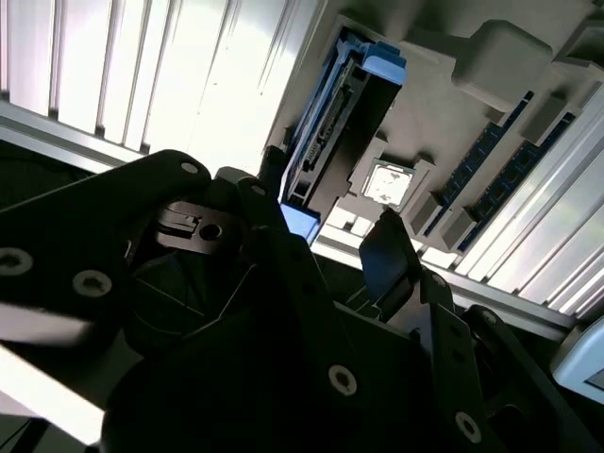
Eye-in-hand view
far object the spot at <414, 144> vs the spot at <371, 344> = spot at <414, 144>
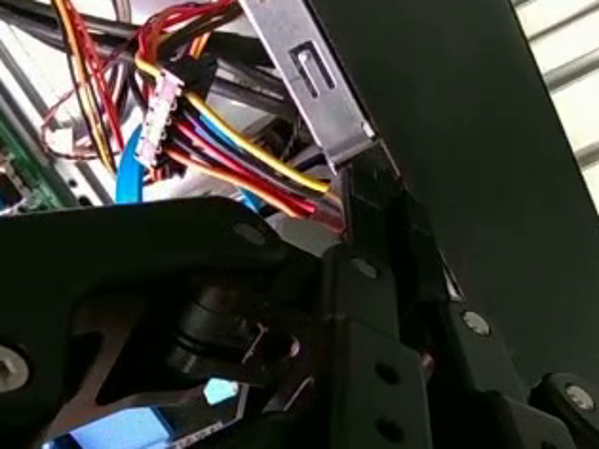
far object the spot at <542, 6> vs the spot at <541, 425> = spot at <542, 6>
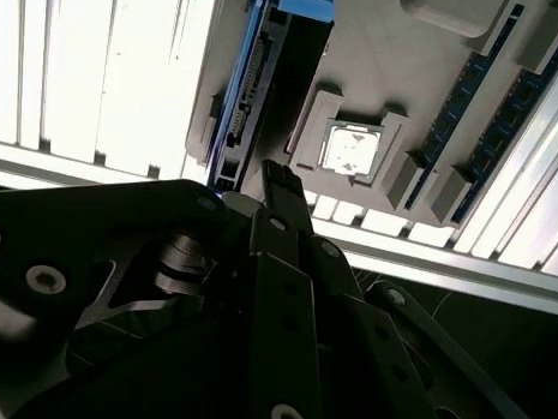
far object the spot at <132, 118> vs the spot at <83, 401> = spot at <132, 118>
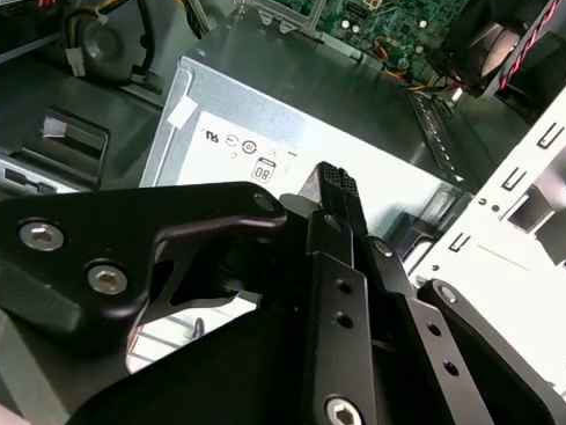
far object the spot at <463, 86> vs the spot at <67, 404> = spot at <463, 86>
